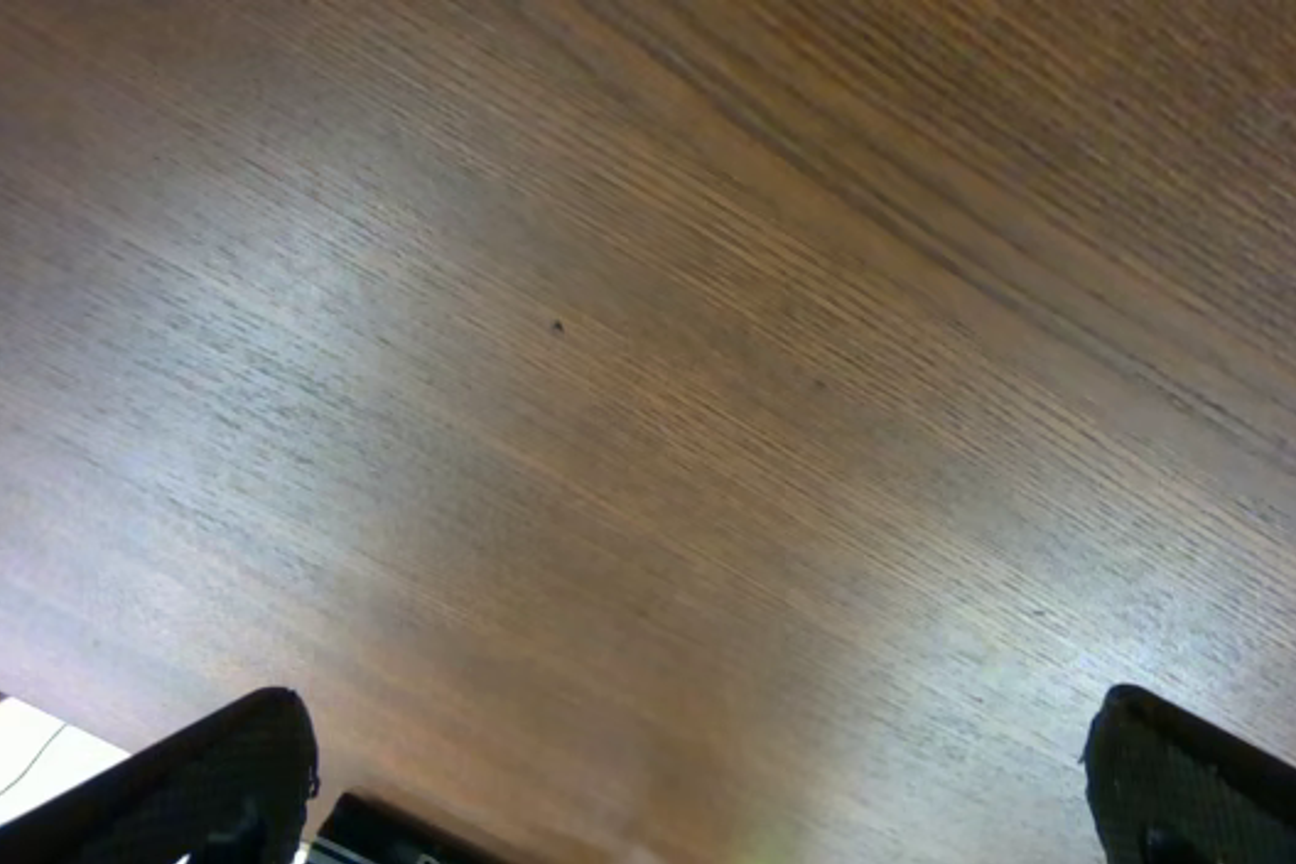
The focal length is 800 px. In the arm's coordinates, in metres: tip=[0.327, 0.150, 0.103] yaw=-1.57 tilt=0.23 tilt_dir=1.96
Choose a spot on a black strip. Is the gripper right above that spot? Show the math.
Black strip: at (413, 845)
Where the gripper would land: (808, 347)
Offset right in the image ~ -0.150 m
Offset up in the image ~ -0.246 m
Image right, in the arm's axes = (cos(yaw), sin(yaw)) = (cos(-1.57), sin(-1.57)) = (0.001, -1.000)
Image up, in the arm's axes = (-sin(yaw), cos(yaw)) = (1.000, 0.001)
Move = offset right * image right + offset up * image up = -0.150 * (0.001, -1.000) + (-0.246) * (1.000, 0.001) = (-0.246, 0.150) m
New position = tip + move = (0.327, 0.150) + (-0.246, 0.150) = (0.081, 0.300) m
Distance to move = sqrt((-0.246)**2 + 0.150**2) = 0.288 m
Lined up (within 0.02 m)? 0.288 >= 0.02, so no
